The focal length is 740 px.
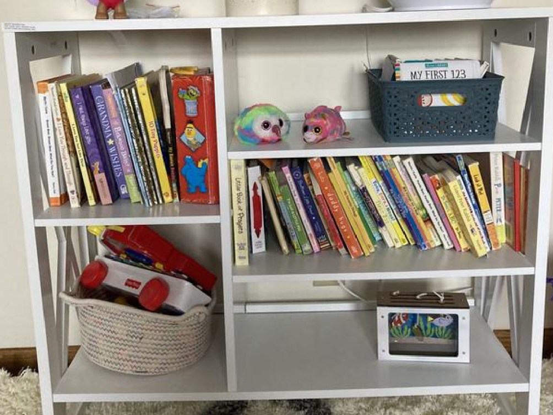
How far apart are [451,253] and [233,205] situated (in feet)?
1.47

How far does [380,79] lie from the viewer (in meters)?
1.45

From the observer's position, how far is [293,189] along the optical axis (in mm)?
1468

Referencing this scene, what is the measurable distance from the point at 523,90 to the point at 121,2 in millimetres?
904

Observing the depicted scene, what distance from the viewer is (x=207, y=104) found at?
135cm

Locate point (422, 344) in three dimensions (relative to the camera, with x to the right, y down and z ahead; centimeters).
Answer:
(30, 29, 153)

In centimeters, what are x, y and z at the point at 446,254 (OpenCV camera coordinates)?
(34, 9, 147)

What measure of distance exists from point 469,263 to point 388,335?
0.24 metres

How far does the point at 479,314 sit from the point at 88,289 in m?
0.90

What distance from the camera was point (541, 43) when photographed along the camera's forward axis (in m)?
1.29

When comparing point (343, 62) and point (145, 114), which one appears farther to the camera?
point (343, 62)

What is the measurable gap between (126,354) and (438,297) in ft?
2.16

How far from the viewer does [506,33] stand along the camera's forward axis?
1.49 m

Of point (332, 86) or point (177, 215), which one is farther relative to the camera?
point (332, 86)

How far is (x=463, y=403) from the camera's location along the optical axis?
1624 mm

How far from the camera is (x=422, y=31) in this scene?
1.62 metres

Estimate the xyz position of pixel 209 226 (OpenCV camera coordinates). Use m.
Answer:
(-0.16, 0.05, 1.75)

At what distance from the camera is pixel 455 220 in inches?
57.7

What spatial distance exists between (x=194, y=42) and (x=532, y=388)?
1009 mm

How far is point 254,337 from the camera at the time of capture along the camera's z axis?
1.64m
